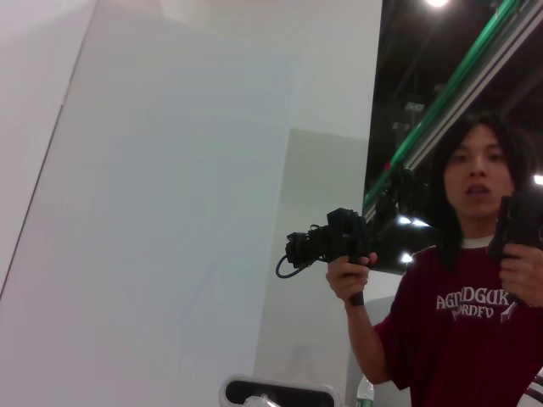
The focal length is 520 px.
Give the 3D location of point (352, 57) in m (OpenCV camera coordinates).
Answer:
(0.393, -0.676, 2.361)

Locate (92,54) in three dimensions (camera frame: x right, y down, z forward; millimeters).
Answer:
(-311, -272, 938)

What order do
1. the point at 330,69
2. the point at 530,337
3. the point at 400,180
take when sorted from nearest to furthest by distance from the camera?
the point at 530,337 → the point at 400,180 → the point at 330,69

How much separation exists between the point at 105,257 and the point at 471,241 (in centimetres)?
74.2

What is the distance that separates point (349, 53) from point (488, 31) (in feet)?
5.658

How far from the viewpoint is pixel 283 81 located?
1.018m

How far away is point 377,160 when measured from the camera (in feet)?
19.469

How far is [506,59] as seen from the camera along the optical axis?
11.484ft

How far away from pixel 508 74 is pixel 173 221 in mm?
4211

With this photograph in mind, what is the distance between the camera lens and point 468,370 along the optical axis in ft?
3.176

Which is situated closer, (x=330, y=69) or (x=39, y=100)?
(x=39, y=100)

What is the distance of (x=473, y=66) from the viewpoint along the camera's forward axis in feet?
12.340

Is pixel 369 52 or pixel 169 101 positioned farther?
pixel 369 52

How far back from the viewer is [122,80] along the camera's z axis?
937 mm

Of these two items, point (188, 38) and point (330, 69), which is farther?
point (330, 69)

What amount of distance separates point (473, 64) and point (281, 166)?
330.9cm

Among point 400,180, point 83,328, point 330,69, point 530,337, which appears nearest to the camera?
point 83,328

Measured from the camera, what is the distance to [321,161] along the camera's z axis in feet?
7.087

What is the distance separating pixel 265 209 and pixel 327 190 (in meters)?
1.236

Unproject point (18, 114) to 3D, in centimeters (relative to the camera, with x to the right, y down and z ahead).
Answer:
(-35.0, -12.8, 73.8)

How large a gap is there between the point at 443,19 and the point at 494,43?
29.95 inches

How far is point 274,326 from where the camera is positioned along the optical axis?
1.879m

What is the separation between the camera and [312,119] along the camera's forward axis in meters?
2.218
